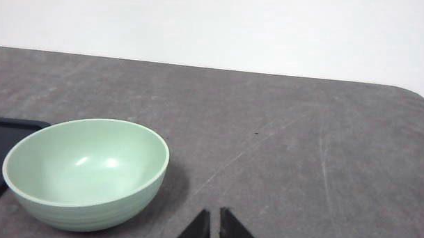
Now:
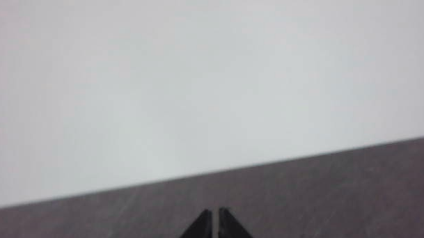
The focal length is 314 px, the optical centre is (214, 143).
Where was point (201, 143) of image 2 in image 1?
[174, 28]
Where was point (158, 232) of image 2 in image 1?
[107, 99]
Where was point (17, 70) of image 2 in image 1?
out of view
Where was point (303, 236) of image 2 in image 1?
[257, 133]
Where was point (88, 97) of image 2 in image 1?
out of view
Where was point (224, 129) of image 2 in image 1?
[203, 18]
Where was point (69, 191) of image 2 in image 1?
[12, 41]
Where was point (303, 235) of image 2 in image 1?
[258, 132]
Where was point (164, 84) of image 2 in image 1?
out of view
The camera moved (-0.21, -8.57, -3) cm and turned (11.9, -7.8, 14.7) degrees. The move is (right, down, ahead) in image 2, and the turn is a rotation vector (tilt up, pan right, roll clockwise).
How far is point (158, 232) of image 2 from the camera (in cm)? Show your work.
In image 1: (107, 99)
Lens distortion: small
Without the rotation = (107, 99) rotated by (-11.9, 7.8, -14.7) degrees = (153, 187)
Disparity in y = 187 - 232 = -45 px
Pixels from centre = 187 - 143 = 44 px
Depth = (focal length · move down - pixels from centre · move ahead) / disparity = (314 · (-8.57) - 44 · (-3)) / (-45) = (-2690.98 - (-132)) / (-45) = -2558.98 / (-45) = 56.9 cm
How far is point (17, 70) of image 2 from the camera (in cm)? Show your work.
In image 1: out of view, so can't triangulate
Depth by eye ≈ 69.4 cm
